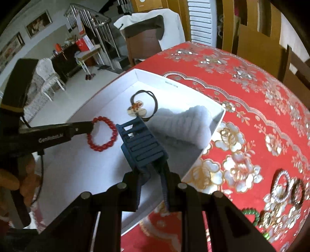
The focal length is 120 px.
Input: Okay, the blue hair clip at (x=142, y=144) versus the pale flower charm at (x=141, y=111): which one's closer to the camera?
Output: blue hair clip
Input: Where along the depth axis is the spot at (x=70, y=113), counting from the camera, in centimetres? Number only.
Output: 153.3
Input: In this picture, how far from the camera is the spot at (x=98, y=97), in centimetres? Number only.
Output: 21.8
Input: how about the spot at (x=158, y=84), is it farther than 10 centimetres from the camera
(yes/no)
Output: Yes
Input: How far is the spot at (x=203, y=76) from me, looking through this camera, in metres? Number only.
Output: 0.237
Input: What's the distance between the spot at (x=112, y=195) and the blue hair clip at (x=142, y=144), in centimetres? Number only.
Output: 5.8
